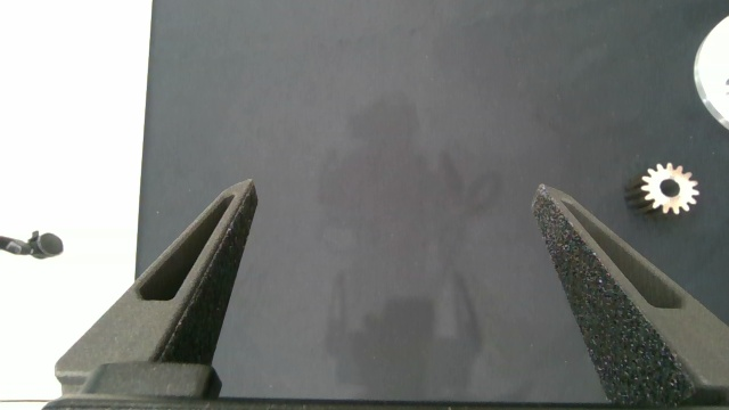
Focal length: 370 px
What's the depth of the point at <510, 263> in this frame? Answer: It's 32.0 centimeters away.
What's the additional depth of the point at <373, 18> compared with the point at <691, 236>? Answer: Around 7.5 centimeters deeper.
whats closer to the camera the point at <222, 249> or the loose gear near <668, 189> Answer: the point at <222, 249>
What's the 3D distance the loose gear near <668, 189> to the point at <510, 263>? Answer: My estimate is 14.1 centimeters.
